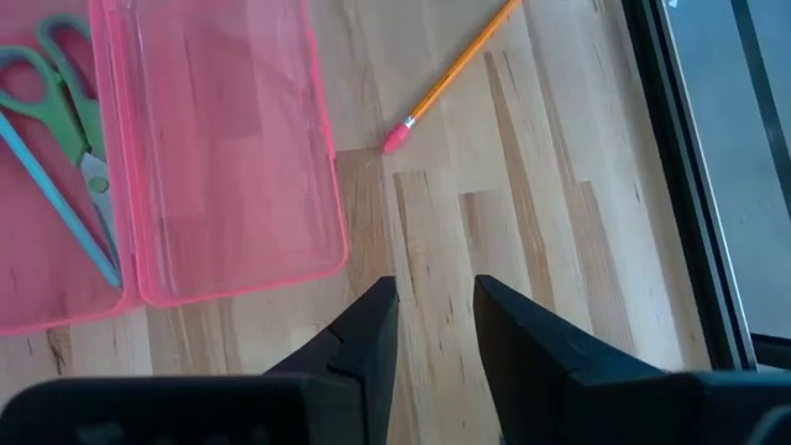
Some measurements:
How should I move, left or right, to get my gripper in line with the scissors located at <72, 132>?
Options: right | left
left
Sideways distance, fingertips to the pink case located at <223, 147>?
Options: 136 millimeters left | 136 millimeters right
136 millimeters left
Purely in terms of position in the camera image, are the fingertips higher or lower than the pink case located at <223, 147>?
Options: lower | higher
lower
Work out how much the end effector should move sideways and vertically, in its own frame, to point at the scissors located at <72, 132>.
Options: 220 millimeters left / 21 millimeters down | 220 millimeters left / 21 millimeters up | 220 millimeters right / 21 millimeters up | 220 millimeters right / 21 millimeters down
220 millimeters left / 21 millimeters up
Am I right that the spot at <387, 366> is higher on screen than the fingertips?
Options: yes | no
no
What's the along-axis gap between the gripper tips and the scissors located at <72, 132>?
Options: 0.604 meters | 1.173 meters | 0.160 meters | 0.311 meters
0.160 meters
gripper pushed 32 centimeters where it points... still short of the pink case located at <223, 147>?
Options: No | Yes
No
